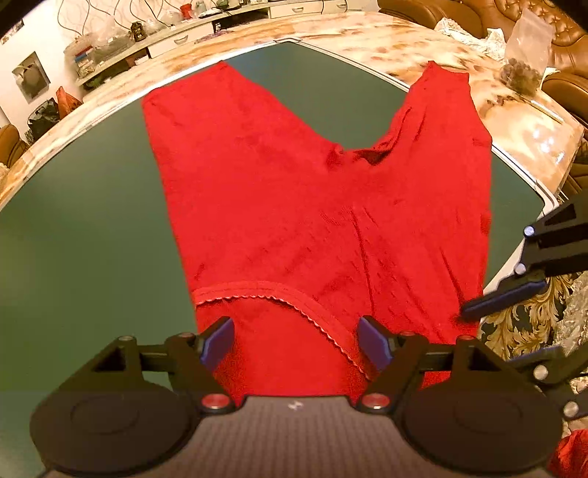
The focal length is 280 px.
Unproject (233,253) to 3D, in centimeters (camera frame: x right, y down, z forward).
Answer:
(-4.7, 0.0, 19.8)

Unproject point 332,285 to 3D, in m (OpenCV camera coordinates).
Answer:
(0.023, 0.021, 0.180)

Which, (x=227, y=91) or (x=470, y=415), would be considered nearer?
(x=470, y=415)

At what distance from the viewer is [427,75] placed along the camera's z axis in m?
0.348

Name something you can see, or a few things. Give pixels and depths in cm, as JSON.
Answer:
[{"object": "dark green mat", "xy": [92, 221], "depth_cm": 23.7}, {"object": "marble-patterned table", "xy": [368, 48], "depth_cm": 43.9}, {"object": "scalloped hem", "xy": [294, 298], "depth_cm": 17.7}]

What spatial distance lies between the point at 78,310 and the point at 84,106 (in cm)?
63.0

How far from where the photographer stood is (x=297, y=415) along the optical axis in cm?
5.2

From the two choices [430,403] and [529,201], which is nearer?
[430,403]

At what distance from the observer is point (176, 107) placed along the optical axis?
327mm

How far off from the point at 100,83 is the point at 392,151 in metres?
2.023

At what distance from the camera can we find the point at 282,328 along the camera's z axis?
0.170 m

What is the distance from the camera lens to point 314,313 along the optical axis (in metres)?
0.171

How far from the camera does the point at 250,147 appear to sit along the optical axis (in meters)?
0.260

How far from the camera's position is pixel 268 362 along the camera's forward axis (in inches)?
6.30

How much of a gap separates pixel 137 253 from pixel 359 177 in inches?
8.00

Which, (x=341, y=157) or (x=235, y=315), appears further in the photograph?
(x=341, y=157)

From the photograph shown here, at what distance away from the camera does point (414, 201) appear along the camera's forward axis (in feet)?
0.687

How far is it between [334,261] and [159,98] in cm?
39.7
